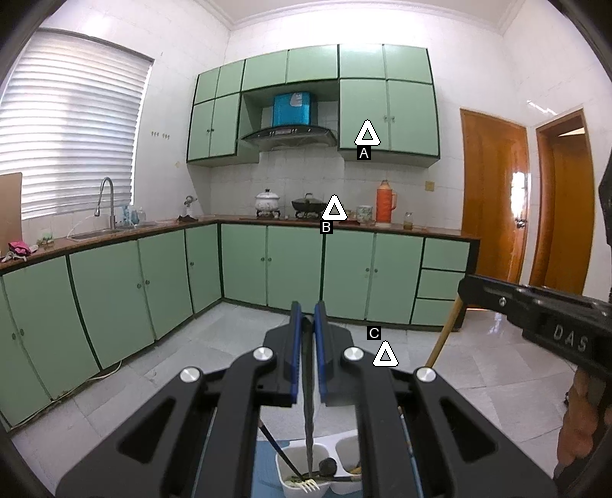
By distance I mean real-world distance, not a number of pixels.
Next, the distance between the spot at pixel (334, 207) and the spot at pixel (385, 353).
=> 1.11 m
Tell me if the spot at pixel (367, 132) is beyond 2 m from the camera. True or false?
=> False
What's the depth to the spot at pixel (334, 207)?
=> 1.76 m
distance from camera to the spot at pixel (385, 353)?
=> 1.42 m
